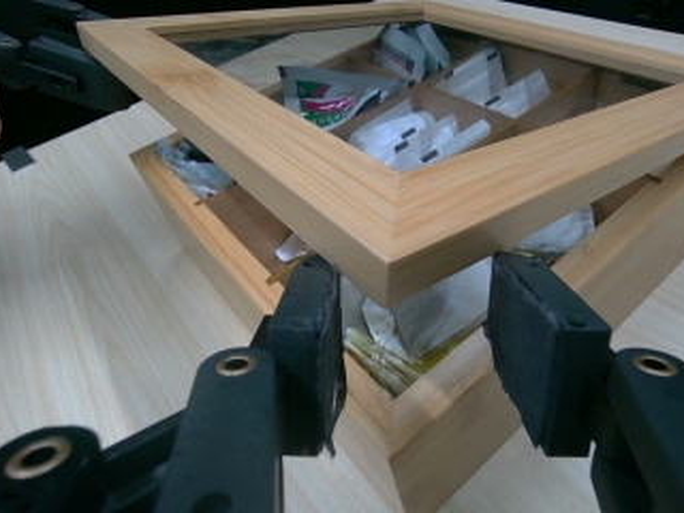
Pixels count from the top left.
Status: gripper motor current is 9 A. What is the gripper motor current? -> The gripper motor current is 9 A.
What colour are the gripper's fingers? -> Black
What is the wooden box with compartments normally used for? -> Storing and sorting small items
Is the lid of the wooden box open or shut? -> The lid is partly open, raised above the box.
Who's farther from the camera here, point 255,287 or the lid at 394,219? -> Point 255,287
